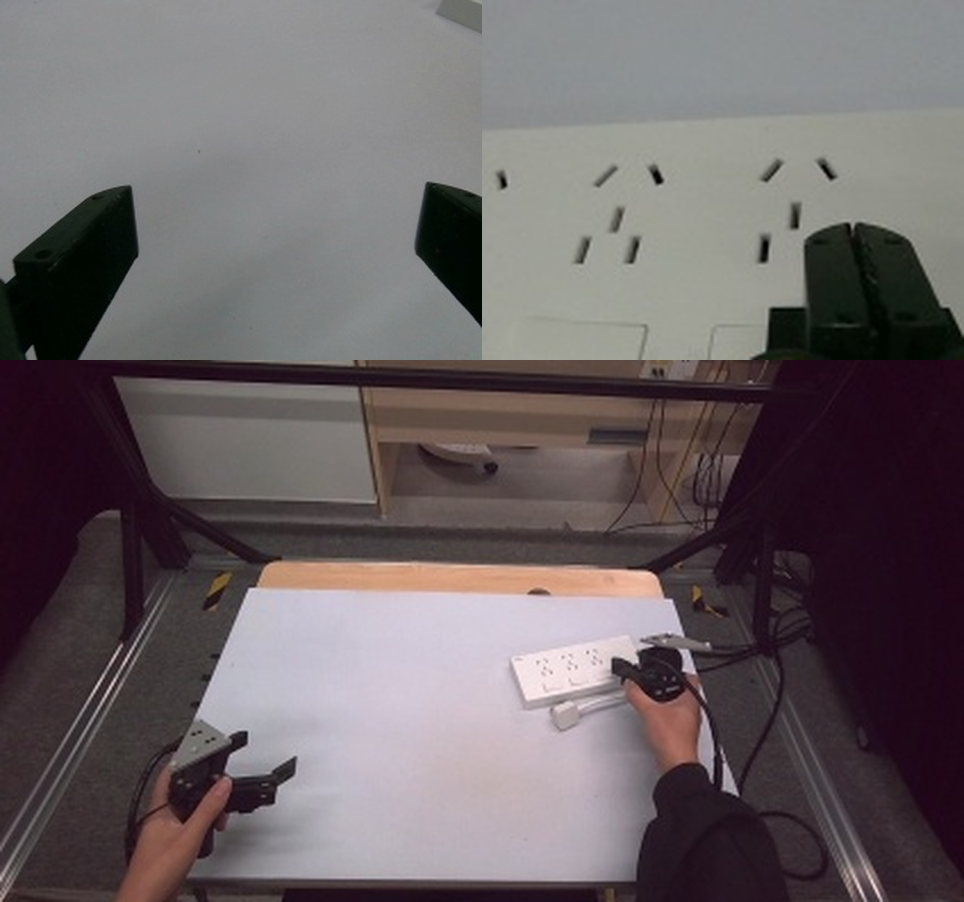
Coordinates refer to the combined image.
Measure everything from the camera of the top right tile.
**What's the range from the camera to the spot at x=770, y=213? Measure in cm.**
14.1 cm

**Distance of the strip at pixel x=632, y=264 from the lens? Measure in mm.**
140 mm

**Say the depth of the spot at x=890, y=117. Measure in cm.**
15.2 cm

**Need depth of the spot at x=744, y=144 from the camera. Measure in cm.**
15.8 cm

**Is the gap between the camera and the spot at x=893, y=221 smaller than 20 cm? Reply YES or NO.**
YES

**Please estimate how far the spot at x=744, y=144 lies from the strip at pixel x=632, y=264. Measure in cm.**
4.3 cm

